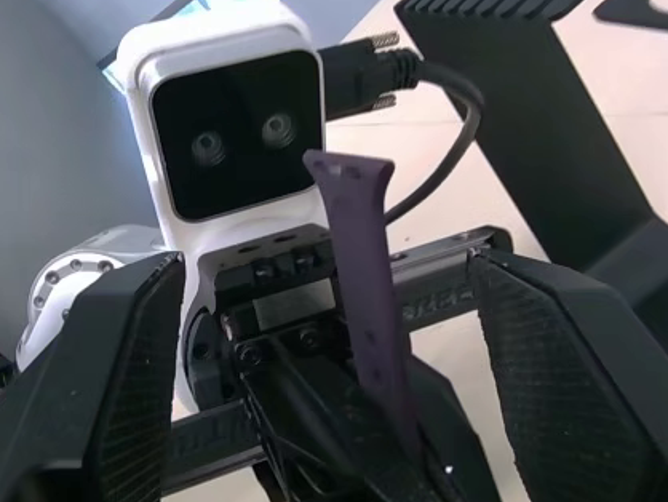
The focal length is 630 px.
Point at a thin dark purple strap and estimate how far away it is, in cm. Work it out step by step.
Location: (352, 183)
Edges: (347, 156), (419, 448)
Size in the image = sqrt((419 - 347)^2 + (448 - 156)^2) = 301 px
Actual size: about 4.2 cm
Distance from the camera = focal length * actual size / size in the image = 630 * 4.2 / 301 = 8.8 cm
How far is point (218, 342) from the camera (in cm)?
15.5
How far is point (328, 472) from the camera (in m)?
0.09
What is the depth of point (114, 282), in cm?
8.2
